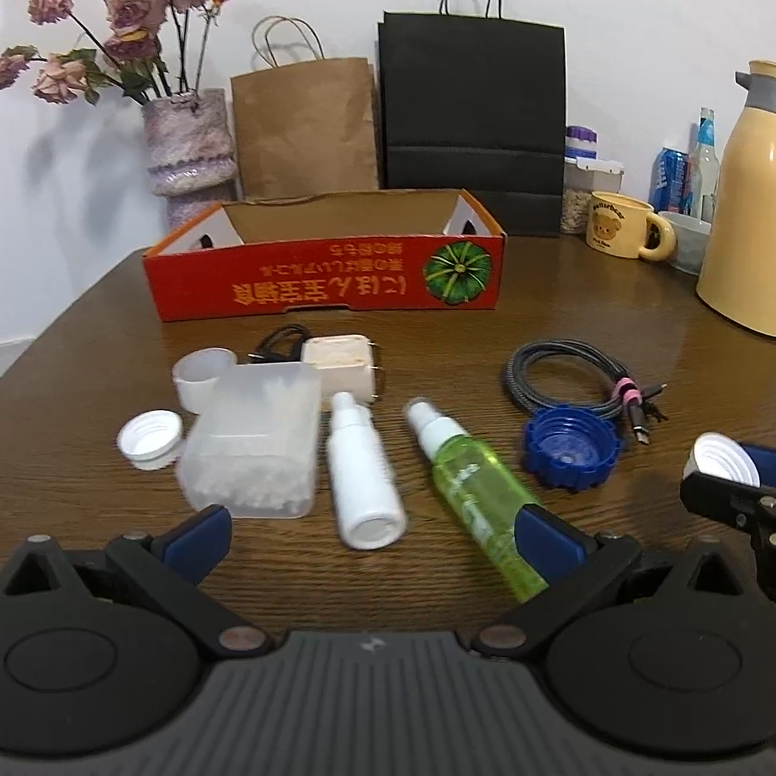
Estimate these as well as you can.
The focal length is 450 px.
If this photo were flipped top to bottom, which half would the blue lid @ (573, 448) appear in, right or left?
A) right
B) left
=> A
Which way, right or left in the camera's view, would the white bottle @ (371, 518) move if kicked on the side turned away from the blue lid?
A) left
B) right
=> B
